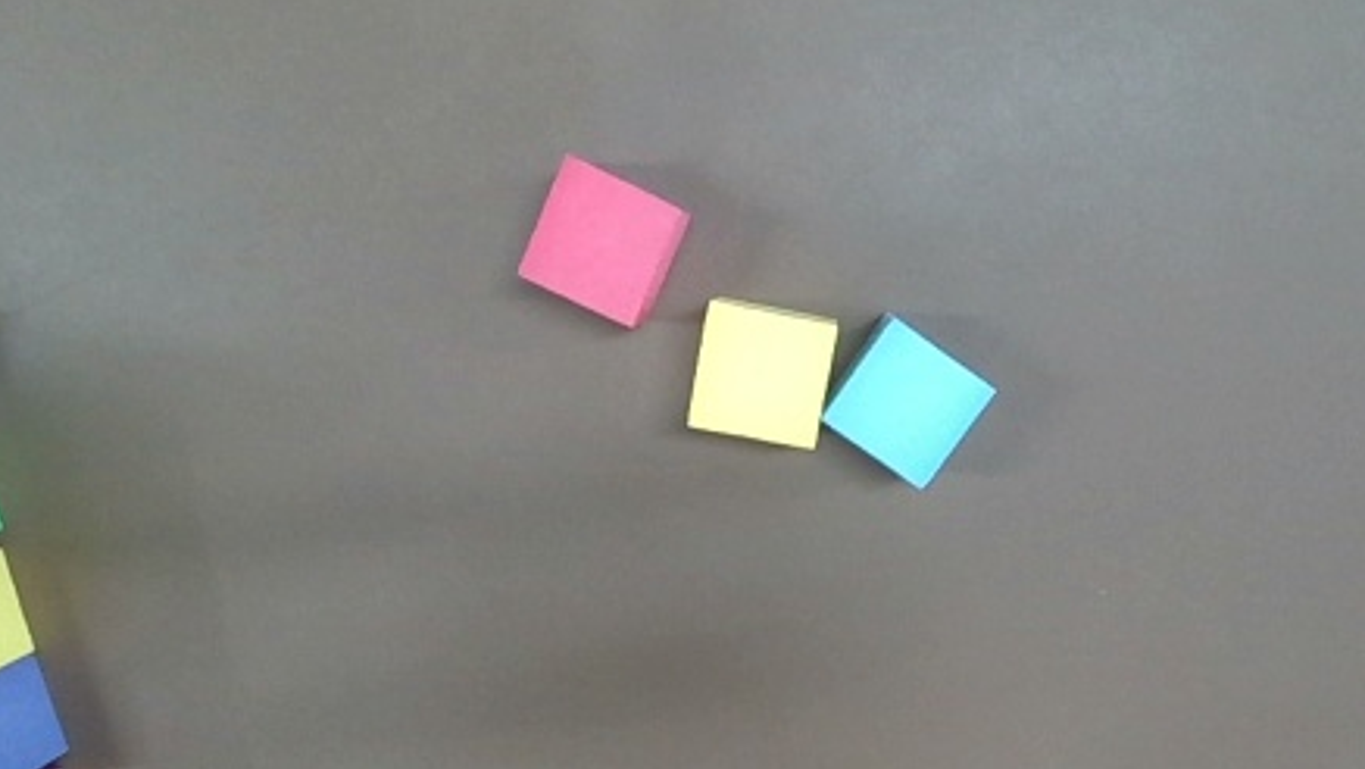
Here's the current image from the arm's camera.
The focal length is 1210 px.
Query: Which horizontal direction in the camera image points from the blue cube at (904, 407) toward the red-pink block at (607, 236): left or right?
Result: left
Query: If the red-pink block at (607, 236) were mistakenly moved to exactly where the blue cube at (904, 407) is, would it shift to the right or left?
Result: right
